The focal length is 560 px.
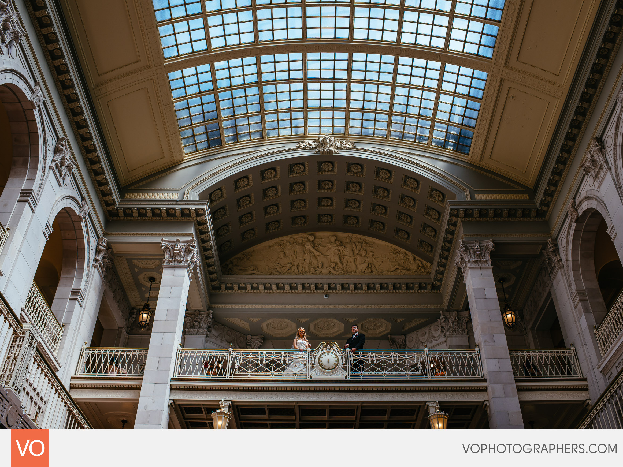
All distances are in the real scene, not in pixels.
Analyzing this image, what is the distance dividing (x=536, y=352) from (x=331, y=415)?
7.21 meters

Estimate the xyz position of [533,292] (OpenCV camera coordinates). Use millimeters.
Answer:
(8184, 2166, 20758)

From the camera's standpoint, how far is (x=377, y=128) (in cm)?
2183

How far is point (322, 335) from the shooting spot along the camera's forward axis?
75.7 feet

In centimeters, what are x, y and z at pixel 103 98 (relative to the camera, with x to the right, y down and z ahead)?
(-623, -403, 1691)

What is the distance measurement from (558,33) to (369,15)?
602 cm

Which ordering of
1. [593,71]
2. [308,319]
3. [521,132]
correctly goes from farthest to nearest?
[308,319]
[521,132]
[593,71]

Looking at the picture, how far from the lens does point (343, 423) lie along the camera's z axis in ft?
53.9

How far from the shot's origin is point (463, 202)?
1902 centimetres

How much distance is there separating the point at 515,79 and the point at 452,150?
13.0ft

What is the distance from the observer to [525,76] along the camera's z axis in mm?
17406

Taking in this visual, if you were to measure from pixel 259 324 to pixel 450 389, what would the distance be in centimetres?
920

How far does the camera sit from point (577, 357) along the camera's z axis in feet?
54.0

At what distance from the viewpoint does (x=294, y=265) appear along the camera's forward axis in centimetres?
2328

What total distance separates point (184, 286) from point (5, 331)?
23.8 feet

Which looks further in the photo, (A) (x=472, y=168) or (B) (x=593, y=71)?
(A) (x=472, y=168)

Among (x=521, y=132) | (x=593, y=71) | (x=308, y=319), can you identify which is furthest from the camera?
(x=308, y=319)

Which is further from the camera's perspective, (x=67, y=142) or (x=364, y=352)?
(x=364, y=352)

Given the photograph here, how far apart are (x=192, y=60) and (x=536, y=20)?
1061 centimetres

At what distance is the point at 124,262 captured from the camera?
1980cm

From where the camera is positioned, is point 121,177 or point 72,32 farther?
point 121,177

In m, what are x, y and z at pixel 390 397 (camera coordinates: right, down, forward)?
(2.18, 4.55, 15.64)

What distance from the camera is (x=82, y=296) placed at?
1678 centimetres
